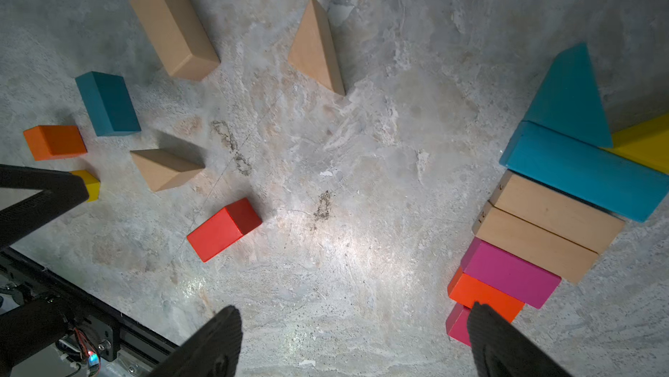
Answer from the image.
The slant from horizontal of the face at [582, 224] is 7°.
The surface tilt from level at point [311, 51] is 5°.
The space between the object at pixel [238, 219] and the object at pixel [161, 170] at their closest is 42 mm.
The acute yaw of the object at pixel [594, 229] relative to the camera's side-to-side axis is 21°.
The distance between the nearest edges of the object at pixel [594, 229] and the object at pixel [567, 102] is 31 mm.
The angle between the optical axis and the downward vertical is 20°.
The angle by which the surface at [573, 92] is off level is 7°.
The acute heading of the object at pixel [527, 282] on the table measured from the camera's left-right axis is 21°.
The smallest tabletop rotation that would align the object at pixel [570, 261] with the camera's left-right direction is 21°.
